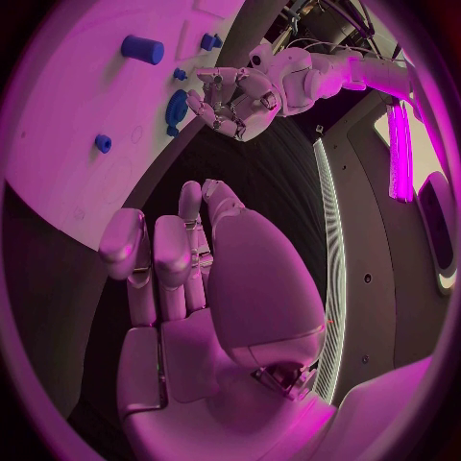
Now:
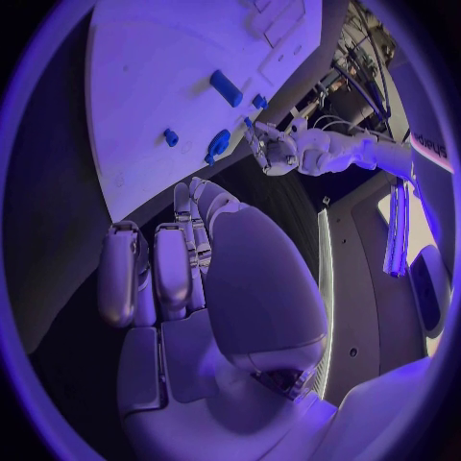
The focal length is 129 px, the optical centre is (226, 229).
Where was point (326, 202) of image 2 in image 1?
[319, 130]
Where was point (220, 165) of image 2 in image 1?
[191, 130]
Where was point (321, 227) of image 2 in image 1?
[318, 157]
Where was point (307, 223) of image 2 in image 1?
[303, 156]
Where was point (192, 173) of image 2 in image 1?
[158, 155]
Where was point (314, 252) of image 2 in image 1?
[315, 184]
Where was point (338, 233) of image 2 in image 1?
[337, 160]
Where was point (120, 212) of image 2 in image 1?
[95, 236]
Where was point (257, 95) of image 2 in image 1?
[205, 36]
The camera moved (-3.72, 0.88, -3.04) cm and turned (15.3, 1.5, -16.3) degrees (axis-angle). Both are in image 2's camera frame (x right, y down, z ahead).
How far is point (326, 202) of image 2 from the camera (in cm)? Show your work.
Match in image 1: (319, 130)
Lens distortion: too large to triangulate
Depth by eye ~ 242.8 cm
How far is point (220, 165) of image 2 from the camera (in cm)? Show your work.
Match in image 1: (191, 130)
Lens distortion: too large to triangulate
Depth by eye ~ 47.6 cm
